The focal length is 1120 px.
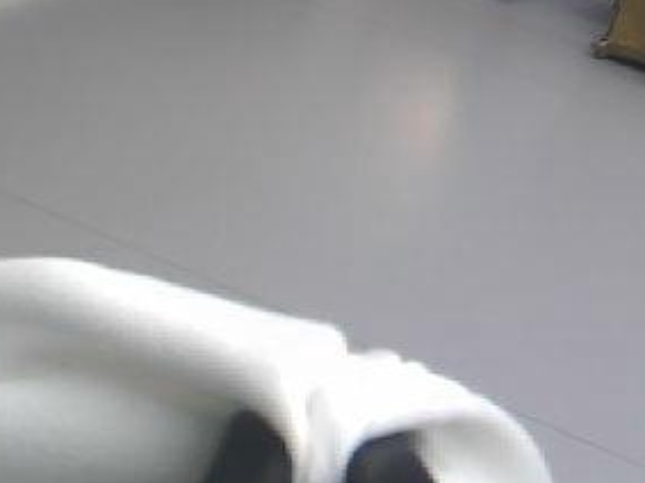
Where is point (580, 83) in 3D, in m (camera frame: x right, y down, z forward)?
(0.959, -0.592, 4.199)

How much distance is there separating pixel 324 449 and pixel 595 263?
2934 millimetres

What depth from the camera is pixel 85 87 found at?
319.6 cm

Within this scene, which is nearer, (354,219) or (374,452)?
(374,452)

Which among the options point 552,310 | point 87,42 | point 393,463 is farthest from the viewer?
point 87,42

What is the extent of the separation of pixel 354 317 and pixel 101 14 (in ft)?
5.801

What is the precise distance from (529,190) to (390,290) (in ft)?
2.773

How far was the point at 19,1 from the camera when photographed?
3659 millimetres

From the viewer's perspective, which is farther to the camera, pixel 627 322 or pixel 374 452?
pixel 627 322

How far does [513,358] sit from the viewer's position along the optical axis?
8.075 ft

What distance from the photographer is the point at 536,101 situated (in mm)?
3925

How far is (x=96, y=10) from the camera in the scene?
147.89 inches

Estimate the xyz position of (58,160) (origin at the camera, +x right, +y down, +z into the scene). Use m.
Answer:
(-0.656, -0.201, 2.771)

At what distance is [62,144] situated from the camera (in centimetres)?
286.2

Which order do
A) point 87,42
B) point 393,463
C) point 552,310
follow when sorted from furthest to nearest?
1. point 87,42
2. point 552,310
3. point 393,463

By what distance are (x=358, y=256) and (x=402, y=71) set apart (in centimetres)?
137.6

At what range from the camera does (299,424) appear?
11.2 cm

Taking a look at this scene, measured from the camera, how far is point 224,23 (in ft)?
12.815

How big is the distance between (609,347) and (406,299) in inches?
18.71

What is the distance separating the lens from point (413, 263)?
273.1 centimetres

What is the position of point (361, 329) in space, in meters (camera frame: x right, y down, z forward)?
(0.083, 0.188, 2.419)

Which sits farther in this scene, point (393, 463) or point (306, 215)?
point (306, 215)

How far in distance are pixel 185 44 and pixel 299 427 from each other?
3.626m
